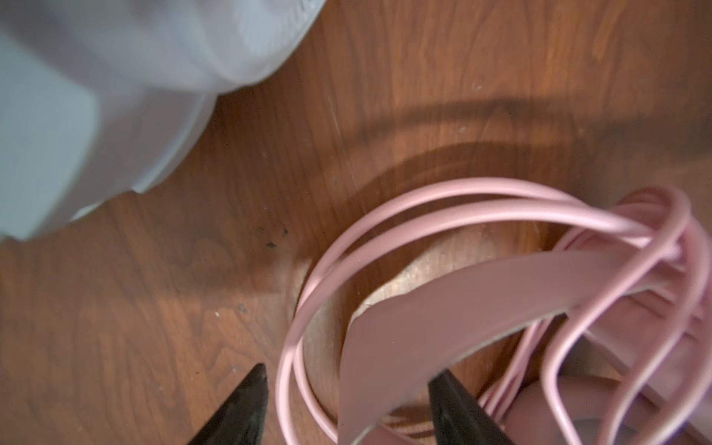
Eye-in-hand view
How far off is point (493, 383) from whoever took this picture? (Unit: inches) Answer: 6.4 inches from the camera.
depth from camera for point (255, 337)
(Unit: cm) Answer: Somewhere near 12.7 centimetres.
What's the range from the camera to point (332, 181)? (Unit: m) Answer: 0.108 metres from the camera.
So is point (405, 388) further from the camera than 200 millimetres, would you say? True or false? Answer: false
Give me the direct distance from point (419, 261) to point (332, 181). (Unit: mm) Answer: Close to 58 millimetres.
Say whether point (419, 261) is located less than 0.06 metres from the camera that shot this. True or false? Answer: false
